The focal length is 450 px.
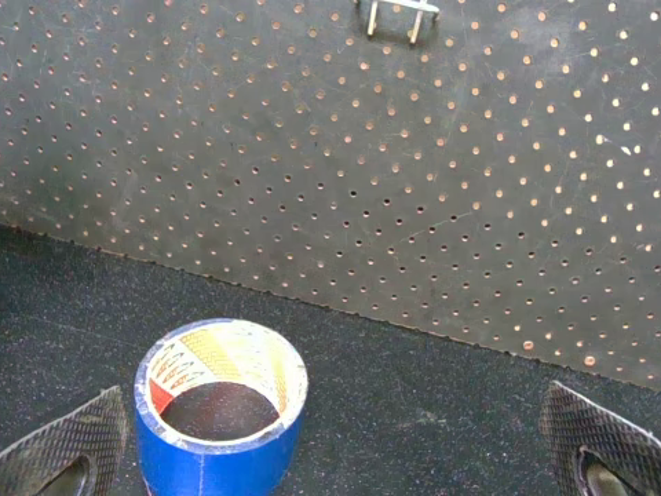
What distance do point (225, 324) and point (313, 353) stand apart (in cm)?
9.2

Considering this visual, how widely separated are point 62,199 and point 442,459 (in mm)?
359

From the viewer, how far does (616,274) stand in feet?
1.074

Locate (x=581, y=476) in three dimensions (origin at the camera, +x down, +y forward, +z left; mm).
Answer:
(43, 84, -47)

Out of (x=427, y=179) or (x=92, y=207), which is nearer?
(x=427, y=179)

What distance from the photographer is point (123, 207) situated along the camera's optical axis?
377mm

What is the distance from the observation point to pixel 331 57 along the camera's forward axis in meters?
0.303

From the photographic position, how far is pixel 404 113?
0.309 m

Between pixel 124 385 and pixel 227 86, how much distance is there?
0.697 feet

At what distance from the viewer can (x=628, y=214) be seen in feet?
1.013

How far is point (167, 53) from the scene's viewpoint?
32.1cm

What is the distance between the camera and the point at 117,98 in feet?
1.117

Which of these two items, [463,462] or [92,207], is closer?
[463,462]

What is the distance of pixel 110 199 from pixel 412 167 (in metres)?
0.247

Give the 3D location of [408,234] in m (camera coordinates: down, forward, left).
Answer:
(-0.010, 0.343, -0.059)

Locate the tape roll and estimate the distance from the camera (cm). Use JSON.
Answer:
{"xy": [223, 400], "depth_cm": 28.2}

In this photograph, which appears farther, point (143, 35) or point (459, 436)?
point (143, 35)

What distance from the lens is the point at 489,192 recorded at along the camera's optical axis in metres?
0.320
